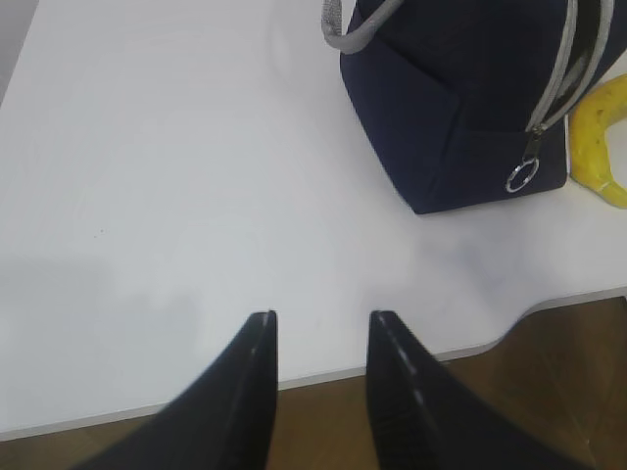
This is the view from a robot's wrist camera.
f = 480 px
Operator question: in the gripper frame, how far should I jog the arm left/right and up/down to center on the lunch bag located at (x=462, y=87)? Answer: The alignment correction needed for the lunch bag located at (x=462, y=87) in gripper coordinates is 9.3cm to the right and 3.9cm up.
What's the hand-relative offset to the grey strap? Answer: Relative to the jaws and in their own frame, the grey strap is 2.4cm to the right, 6.5cm up and 28.5cm forward.
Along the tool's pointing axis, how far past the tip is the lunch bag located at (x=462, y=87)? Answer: Along the gripper's pointing direction, the lunch bag lies ahead of the fingertips by 22.4cm.
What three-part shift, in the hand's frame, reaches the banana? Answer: Reaching the banana means the fingers travel 24.7cm to the right, 1.0cm up and 33.0cm forward.
